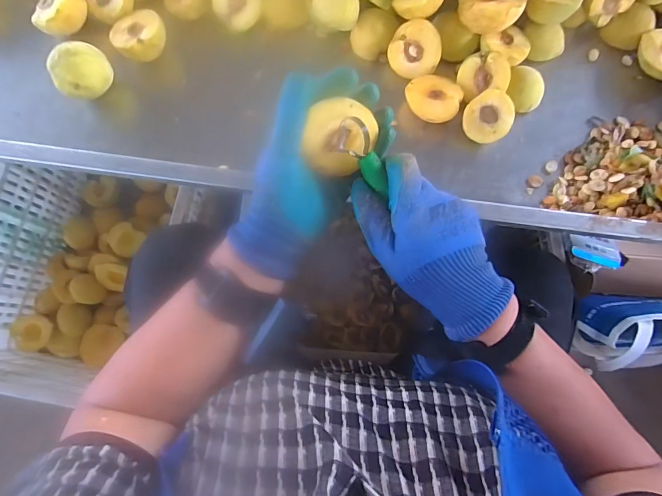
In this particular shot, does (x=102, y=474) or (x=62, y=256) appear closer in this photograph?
(x=102, y=474)

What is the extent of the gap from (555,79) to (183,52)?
1.740 feet

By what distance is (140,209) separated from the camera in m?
0.91

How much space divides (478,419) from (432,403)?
34mm

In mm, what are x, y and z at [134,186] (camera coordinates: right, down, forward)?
(-440, -138, 897)

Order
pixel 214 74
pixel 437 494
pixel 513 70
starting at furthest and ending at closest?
pixel 214 74
pixel 513 70
pixel 437 494

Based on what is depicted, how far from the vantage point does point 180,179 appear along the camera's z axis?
1.549 ft

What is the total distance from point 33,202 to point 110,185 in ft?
0.49

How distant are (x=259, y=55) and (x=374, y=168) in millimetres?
350

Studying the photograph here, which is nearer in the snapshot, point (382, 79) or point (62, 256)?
point (382, 79)

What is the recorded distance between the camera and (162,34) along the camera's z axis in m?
0.53

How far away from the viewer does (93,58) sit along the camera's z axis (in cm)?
49.8

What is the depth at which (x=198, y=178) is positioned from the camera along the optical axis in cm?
47.9

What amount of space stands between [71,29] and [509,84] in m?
0.59

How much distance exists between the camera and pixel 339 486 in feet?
0.72

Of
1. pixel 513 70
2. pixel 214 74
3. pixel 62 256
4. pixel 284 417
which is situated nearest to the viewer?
pixel 284 417

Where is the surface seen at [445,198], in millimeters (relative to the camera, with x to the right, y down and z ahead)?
(93, -40, 322)

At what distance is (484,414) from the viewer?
0.28 m

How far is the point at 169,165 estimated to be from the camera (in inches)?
18.35

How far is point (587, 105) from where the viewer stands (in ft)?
1.77

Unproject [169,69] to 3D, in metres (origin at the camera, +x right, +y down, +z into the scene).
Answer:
(-0.231, -0.254, 0.570)

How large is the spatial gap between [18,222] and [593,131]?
0.96 metres

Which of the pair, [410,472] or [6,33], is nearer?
[410,472]
